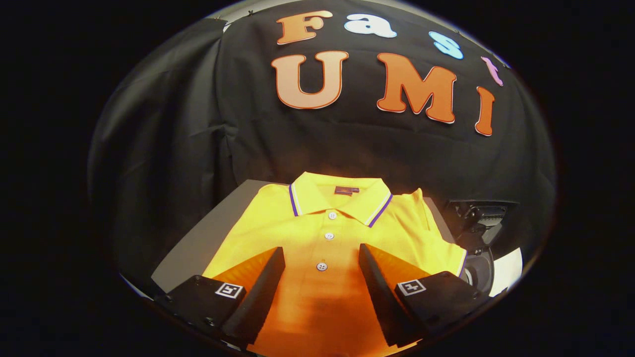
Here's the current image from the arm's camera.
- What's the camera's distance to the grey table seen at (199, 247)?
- ~0.186 meters.
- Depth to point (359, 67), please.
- ~0.458 meters.
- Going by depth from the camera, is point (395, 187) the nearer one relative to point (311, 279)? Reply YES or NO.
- NO.
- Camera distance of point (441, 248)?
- ~0.163 meters.
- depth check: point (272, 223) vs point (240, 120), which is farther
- Point (240, 120).
